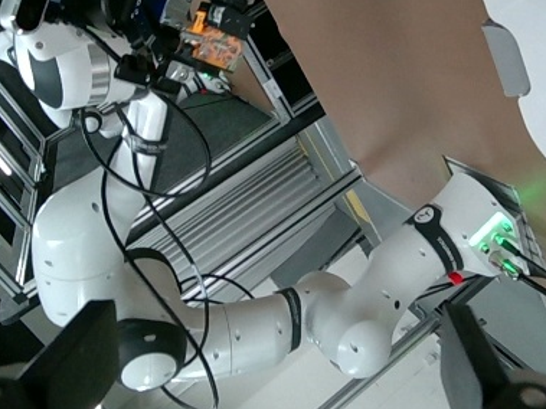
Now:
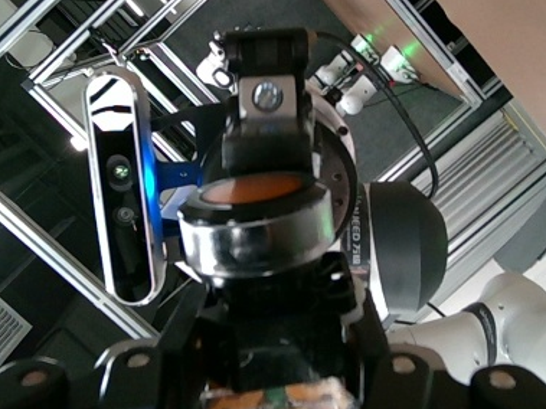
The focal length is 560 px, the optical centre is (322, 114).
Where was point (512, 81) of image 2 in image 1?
[328, 97]
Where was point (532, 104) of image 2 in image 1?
[343, 121]
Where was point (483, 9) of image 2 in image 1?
[317, 28]
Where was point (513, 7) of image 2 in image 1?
[347, 30]
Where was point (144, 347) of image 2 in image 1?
on the gripper
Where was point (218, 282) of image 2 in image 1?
moved
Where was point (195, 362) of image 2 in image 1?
on the gripper
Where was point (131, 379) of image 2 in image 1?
on the gripper
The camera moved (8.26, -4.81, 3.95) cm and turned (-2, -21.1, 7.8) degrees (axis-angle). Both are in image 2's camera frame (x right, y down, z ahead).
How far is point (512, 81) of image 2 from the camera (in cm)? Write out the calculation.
In image 1: (328, 97)
Lens distortion: small
With the camera's turn undone = (328, 97) rotated by (2, 21.1, -7.8) degrees = (540, 60)
Parallax in x = 540 − 512 = 28 px
Pixels from centre = 540 − 322 = 218 px
Depth = (focal length × move right − pixels from centre × move ahead) ÷ parallax = (560 × 8.26 − 218 × 3.95) ÷ 28 = (4625.6 − 861.1) ÷ 28 = 3764.5 ÷ 28 = 134.4 cm
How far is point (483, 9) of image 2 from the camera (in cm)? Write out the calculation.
In image 1: (317, 28)
Lens distortion: small
With the camera's turn undone = (317, 28) rotated by (2, 21.1, -7.8) degrees = (518, -12)
Parallax in x = 518 − 483 = 35 px
Pixels from centre = 518 − 322 = 196 px
Depth = (focal length × move right − pixels from centre × move ahead) ÷ parallax = (560 × 8.26 − 196 × 3.95) ÷ 35 = (4625.6 − 774.2) ÷ 35 = 3851.4 ÷ 35 = 110.0 cm
